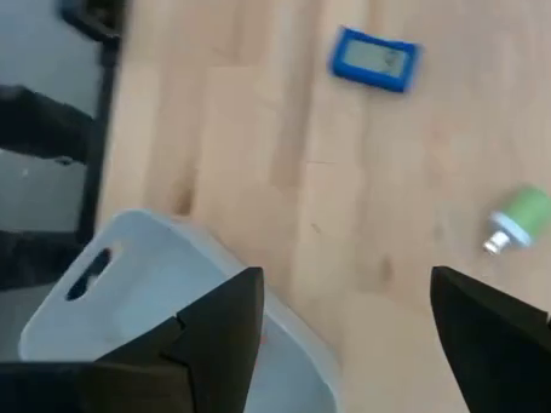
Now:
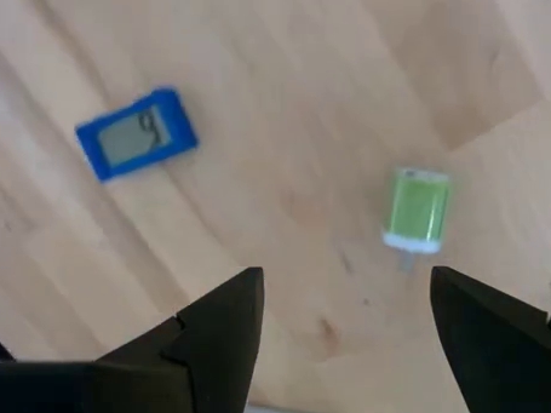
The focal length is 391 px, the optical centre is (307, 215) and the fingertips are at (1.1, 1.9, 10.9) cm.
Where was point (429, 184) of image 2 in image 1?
[542, 192]
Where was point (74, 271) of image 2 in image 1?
[232, 110]
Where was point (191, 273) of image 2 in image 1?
[323, 171]
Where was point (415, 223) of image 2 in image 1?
[523, 215]
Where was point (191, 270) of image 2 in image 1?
[324, 170]
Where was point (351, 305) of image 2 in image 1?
[418, 262]
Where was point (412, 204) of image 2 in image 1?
[526, 201]
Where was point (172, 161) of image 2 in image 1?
[376, 93]
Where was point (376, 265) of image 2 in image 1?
[457, 243]
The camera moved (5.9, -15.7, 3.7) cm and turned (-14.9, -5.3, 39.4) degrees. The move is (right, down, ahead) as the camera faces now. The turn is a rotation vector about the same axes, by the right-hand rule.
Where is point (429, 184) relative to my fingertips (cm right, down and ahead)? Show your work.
Match in image 1: (542, 192)
Lens distortion: small
With the camera's turn undone = (542, 192) rotated by (14.9, 5.3, -39.4) degrees = (502, -98)
Shift in y = -98 - 184 = -282 px
Pixels from centre = -98 - 215 = -313 px
Depth = (focal length * move down - pixels from centre * move ahead) / shift = (391 * (-15.7) - (-313) * 3.7) / (-282) = (-6138.7 - (-1158.1)) / (-282) = -4980.6 / (-282) = 17.7 cm
Right of the camera = (x - centre x) * depth / focal length = (429 - 307) * 17.7 / 391 = 5.5 cm
Down from the camera = (y - centre y) * depth / focal length = (184 - 215) * 17.7 / 391 = -1.4 cm
From the fingertips = (right, down, depth) - fingertips = (5.5, -1.4, 17.7) - (1.1, 1.9, 10.9) = (4.4, -3.3, 6.8) cm
Between the fingers? no
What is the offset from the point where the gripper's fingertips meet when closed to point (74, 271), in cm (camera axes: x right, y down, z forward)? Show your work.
Match in image 1: (232, 110)
Lens distortion: small
With the camera's turn undone = (232, 110) rotated by (14.9, 5.3, -39.4) degrees = (174, 70)
Shift in y = 70 - 271 = -201 px
Pixels from centre = 70 - 215 = -145 px
Depth = (focal length * move down - pixels from centre * move ahead) / shift = (391 * (-15.7) - (-145) * 3.7) / (-201) = (-6138.7 - (-536.5)) / (-201) = -5602.2 / (-201) = 27.9 cm
Right of the camera ≈ -16.8 cm
Down from the camera ≈ 4.0 cm
From the fingertips = (right, down, depth) - fingertips = (-16.8, 4.0, 27.9) - (1.1, 1.9, 10.9) = (-17.9, 2.1, 17.0) cm
Between the fingers? no
